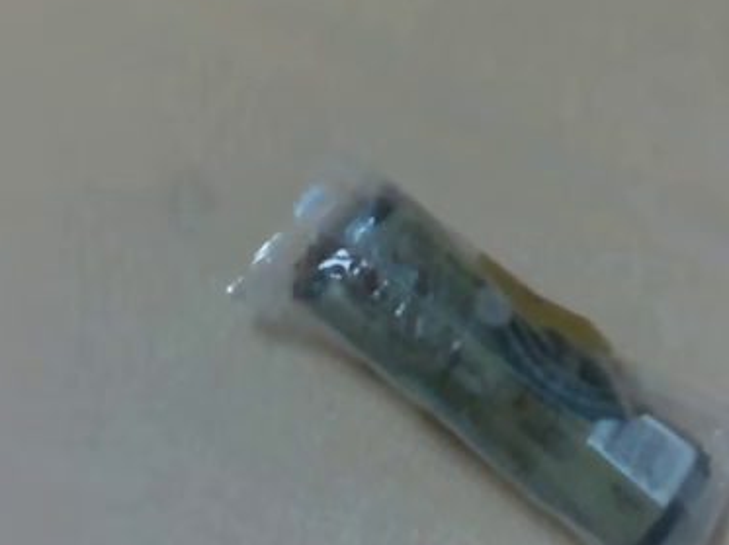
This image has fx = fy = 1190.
Range to the spot at (669,79), in mm?
334
Range to the spot at (489,55), in mm?
332
Range to the packet at (497,377), in mm?
276
Range to the spot at (337,383), in mm?
310
Range to the spot at (688,274), in mm?
323
Range to the spot at (180,377), in mm?
308
Give the depth of the spot at (366,0) relative to the camera. In mm, please.
333
The spot at (466,305) — depth, in mm?
280
